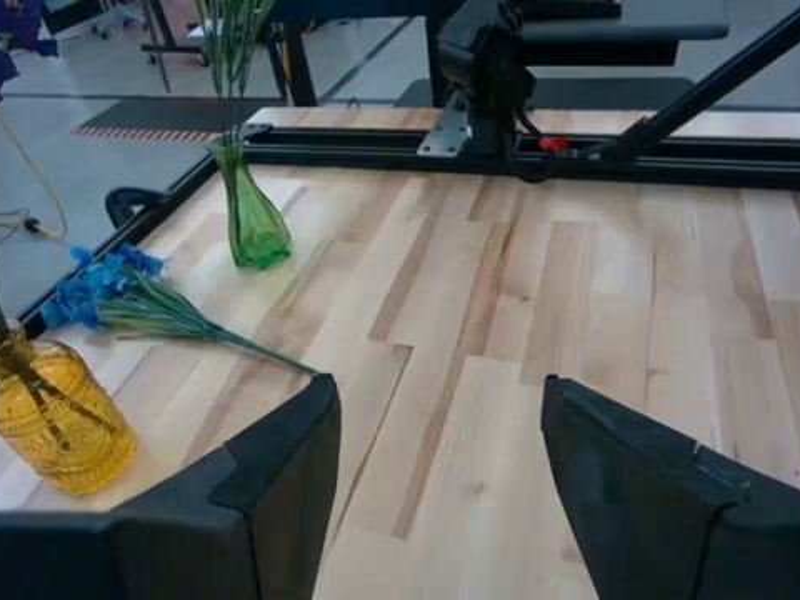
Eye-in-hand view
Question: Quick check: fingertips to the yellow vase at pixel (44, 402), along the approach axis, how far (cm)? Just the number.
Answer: 19.6

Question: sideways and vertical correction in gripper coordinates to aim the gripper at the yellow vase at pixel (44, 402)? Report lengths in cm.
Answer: 23.0 left, 11.6 down

